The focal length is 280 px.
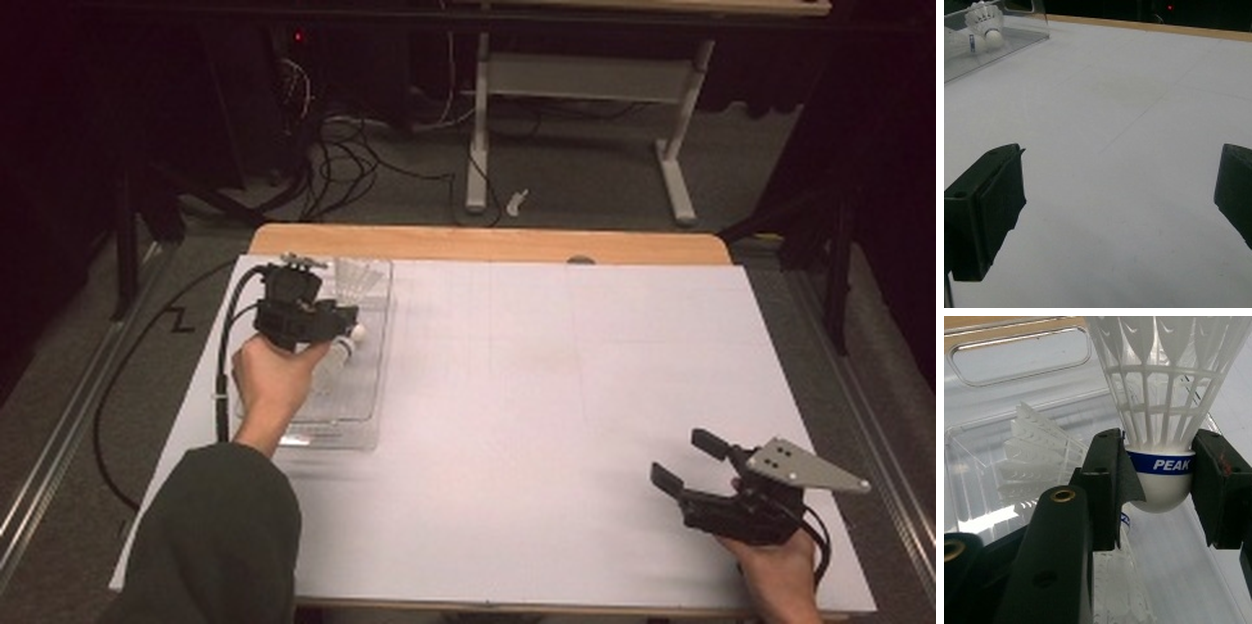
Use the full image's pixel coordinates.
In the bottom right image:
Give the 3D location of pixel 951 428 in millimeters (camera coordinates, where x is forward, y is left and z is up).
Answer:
(232, 110, 32)

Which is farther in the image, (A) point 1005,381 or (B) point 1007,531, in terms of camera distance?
(A) point 1005,381

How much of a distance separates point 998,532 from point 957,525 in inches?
1.06

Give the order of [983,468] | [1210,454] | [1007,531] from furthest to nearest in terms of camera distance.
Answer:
[983,468]
[1007,531]
[1210,454]

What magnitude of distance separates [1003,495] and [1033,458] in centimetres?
2.5

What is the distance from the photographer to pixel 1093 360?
0.848 feet

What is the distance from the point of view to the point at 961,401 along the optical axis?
0.797ft

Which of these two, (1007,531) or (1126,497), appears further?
(1007,531)

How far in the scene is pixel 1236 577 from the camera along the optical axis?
17.6 centimetres

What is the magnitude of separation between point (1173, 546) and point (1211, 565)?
0.096ft

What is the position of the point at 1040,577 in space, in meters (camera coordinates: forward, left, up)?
(0.056, 0.011, -0.021)

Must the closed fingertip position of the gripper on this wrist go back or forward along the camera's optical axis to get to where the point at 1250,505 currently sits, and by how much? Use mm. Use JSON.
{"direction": "back", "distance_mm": 30}

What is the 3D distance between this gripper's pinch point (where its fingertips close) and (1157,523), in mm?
101

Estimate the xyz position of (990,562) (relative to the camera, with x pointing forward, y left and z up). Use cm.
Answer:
(6.9, 2.4, -2.1)

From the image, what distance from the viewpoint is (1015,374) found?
25.4 cm

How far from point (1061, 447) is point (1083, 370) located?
11.5 cm

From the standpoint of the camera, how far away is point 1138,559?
0.185m

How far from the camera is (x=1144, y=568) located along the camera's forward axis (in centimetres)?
18.2

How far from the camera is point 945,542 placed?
0.066 m

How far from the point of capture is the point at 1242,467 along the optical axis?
7.9 cm

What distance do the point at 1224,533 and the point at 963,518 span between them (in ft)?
0.577

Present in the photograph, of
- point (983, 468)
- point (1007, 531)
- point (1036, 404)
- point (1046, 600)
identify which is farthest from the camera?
point (1036, 404)

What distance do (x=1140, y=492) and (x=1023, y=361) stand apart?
0.686 feet

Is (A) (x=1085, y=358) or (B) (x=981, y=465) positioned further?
(A) (x=1085, y=358)

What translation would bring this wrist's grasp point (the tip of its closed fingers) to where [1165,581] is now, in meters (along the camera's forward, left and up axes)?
(0.073, -0.023, -0.078)

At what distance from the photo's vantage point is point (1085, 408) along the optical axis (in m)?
0.237

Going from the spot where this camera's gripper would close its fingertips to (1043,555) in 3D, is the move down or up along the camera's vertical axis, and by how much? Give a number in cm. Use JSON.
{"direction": "down", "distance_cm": 2.2}
